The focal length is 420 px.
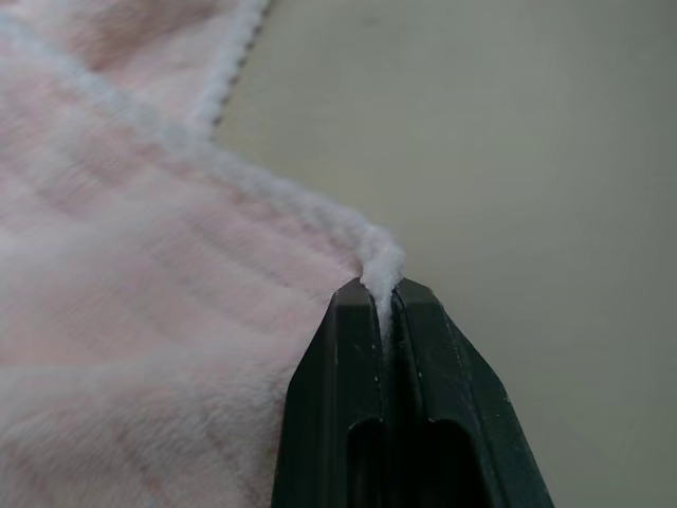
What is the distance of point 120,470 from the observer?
0.070 m

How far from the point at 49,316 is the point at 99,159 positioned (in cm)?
4.7

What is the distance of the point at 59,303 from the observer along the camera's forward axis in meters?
0.099

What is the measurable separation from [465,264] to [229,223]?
5.9cm

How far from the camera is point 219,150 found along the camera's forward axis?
11.7 centimetres

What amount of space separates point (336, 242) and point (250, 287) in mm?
23

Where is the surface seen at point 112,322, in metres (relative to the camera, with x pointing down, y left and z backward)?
(0.016, 0.052, -0.096)

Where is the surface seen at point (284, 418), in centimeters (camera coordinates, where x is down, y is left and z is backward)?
(2.4, 0.8, -6.2)

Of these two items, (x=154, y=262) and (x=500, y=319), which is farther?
(x=154, y=262)

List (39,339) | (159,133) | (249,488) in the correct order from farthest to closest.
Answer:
(159,133) > (39,339) > (249,488)

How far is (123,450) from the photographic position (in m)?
0.071

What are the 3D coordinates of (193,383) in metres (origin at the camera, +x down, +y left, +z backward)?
(0.024, 0.027, -0.077)

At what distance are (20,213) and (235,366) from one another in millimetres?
83

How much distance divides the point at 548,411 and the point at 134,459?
0.239 feet

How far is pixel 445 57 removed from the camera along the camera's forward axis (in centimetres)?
12.9

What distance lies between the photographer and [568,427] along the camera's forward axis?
7.4 centimetres

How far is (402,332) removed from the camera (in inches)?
3.12

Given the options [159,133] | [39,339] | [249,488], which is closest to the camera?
[249,488]

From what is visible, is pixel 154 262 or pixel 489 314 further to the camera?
pixel 154 262

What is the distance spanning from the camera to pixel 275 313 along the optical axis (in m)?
0.095

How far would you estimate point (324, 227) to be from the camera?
0.343ft
